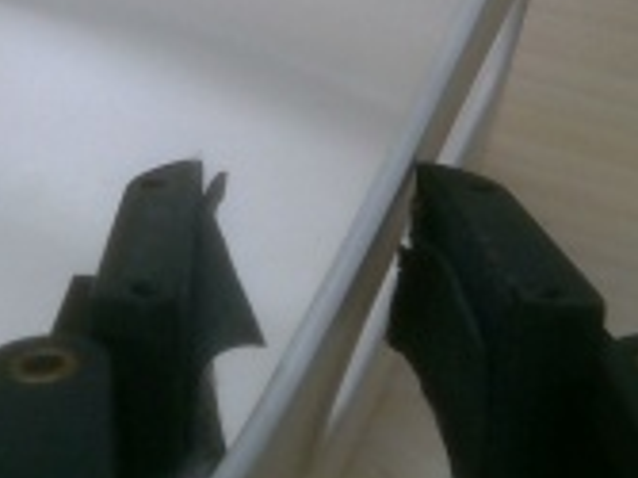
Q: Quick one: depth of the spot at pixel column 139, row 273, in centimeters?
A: Roughly 7.8 centimeters from the viewpoint.
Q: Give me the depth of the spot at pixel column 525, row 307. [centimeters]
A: 7.5 centimeters from the camera.
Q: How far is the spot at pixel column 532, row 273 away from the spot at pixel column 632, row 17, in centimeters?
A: They're about 22.4 centimeters apart.
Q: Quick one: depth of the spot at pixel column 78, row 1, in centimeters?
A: About 27.5 centimeters.
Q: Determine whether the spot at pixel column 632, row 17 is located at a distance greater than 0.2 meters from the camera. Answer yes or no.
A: yes
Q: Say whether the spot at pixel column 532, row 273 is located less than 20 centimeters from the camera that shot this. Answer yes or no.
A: yes
